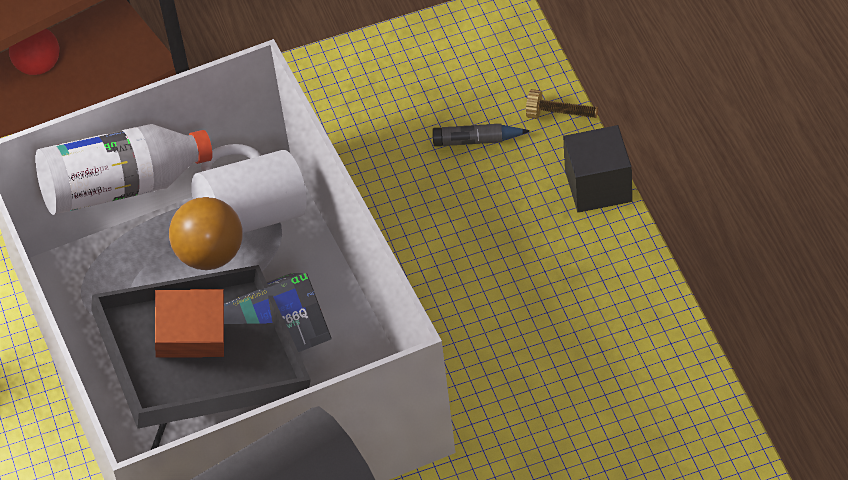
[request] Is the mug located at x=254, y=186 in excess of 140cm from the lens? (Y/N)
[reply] Y
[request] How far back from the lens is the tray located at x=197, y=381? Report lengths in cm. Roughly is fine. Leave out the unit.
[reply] 227
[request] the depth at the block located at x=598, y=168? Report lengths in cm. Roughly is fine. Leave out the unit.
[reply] 248
